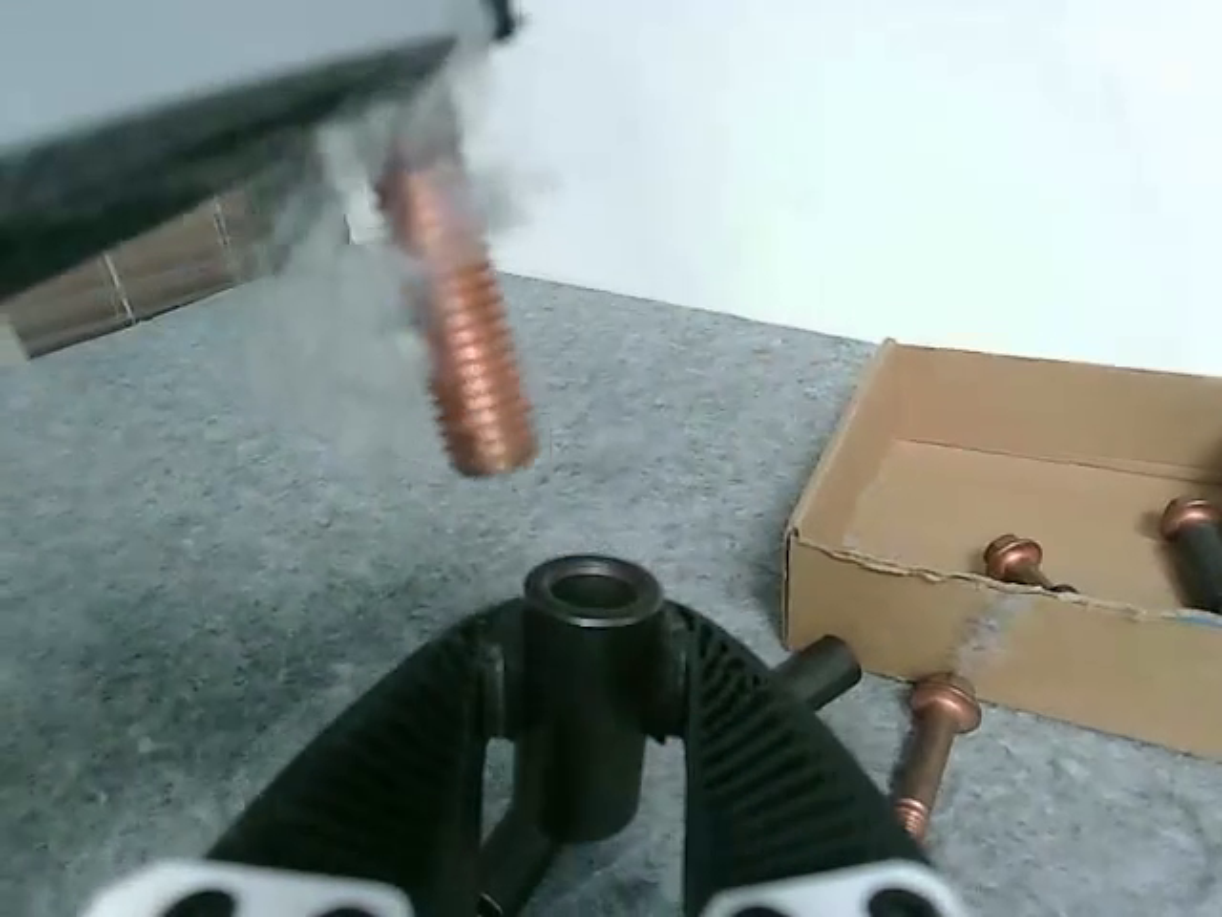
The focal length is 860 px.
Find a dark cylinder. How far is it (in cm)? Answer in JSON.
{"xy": [592, 616], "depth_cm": 11.2}
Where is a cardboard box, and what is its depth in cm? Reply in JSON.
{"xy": [957, 449], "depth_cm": 39.1}
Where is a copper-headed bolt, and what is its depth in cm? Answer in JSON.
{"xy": [944, 705], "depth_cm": 25.6}
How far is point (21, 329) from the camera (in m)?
0.611
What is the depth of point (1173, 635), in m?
0.229
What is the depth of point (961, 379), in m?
0.373
